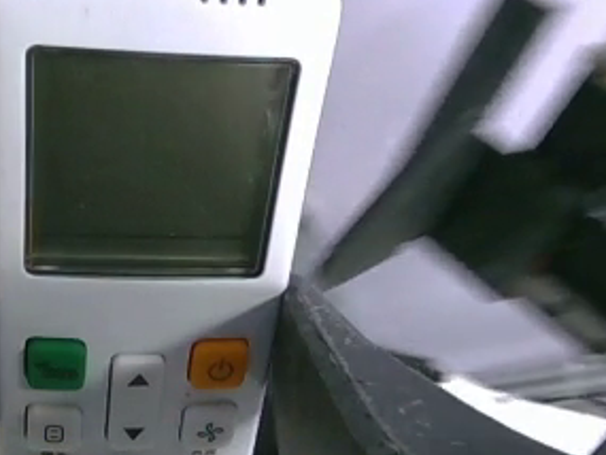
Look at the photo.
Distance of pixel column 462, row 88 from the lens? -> about 293 mm
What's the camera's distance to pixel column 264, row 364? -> about 141 mm
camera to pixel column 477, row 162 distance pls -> about 313 mm
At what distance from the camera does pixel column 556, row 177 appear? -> about 304 mm
